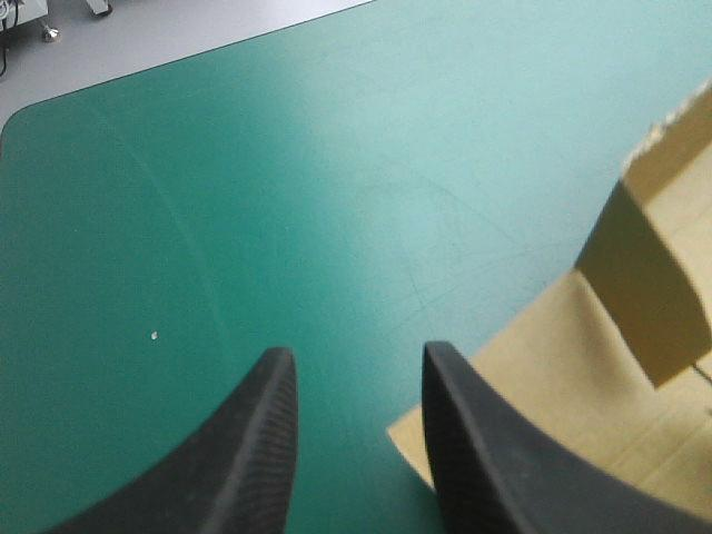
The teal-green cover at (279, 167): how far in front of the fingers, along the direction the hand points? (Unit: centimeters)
Around 39.0 cm
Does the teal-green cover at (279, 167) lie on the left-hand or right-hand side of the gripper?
Left
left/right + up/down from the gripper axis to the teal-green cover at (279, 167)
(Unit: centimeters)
6.3 cm left, 4.4 cm down
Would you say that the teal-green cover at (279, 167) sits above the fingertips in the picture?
Yes
